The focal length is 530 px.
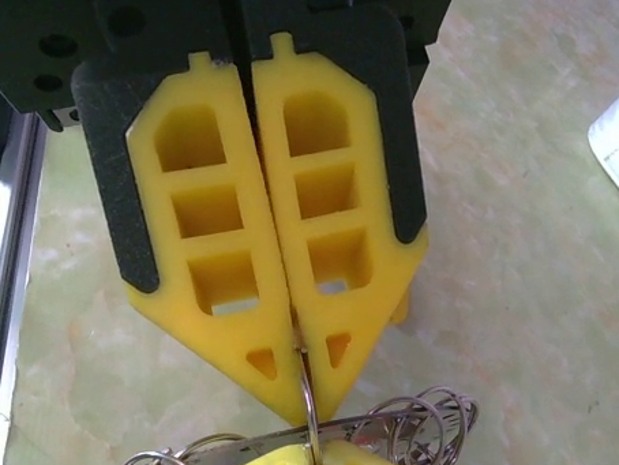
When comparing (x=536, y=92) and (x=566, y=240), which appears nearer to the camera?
(x=566, y=240)

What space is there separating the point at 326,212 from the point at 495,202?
1.119 feet

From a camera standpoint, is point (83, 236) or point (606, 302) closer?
point (83, 236)

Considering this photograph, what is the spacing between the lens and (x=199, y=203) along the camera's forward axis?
88 mm

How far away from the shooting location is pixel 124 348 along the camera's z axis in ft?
0.89

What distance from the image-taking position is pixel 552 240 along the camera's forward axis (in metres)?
0.40

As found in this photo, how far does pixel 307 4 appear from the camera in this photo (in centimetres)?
8.9

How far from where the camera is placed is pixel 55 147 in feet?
1.08

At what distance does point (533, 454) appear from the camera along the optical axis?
300 mm

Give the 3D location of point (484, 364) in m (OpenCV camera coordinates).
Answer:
(0.109, 0.082, 0.325)

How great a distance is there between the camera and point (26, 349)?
0.843ft

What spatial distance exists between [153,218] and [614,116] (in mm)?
484

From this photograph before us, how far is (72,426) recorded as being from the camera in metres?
0.24

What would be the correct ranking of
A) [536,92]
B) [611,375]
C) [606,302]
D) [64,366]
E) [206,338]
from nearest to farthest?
[206,338] → [64,366] → [611,375] → [606,302] → [536,92]

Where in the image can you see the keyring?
(412, 428)

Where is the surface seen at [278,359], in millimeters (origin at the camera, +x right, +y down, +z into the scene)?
(-5, 22, 89)

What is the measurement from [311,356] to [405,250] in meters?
0.02

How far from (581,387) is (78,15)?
0.35 metres
